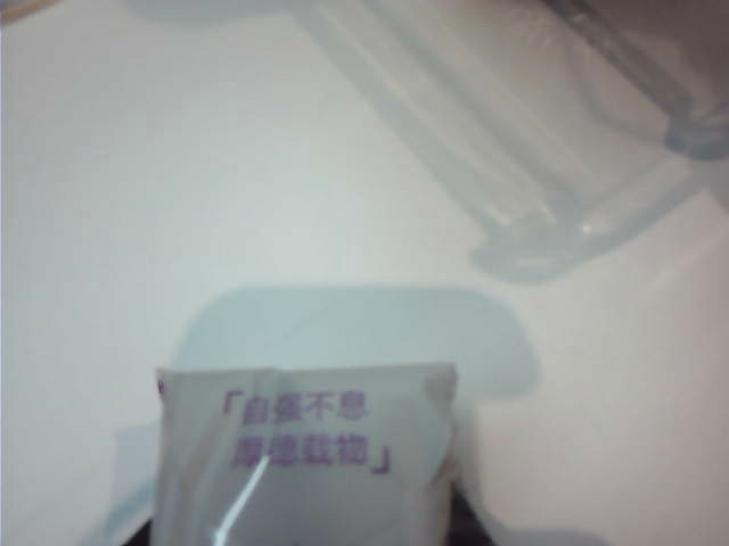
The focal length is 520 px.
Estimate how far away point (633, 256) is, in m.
0.14
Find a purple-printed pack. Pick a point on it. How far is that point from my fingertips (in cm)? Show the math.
Where the fingertips would meet: pixel (323, 481), depth ≈ 9.5 cm
Purple-printed pack: pixel (303, 438), depth ≈ 8.3 cm
Forward = object depth − fingertip depth = 8.3 − 9.5 = -1.2 cm
Right of the fingertips ≈ -0.2 cm
Down from the fingertips ≈ -1.2 cm
Distance = √(forward² + right² + down²) = √((-1.2)² + (-0.2)² + (-1.2)²) = 1.7 cm
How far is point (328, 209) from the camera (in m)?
0.14
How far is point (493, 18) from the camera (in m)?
0.18
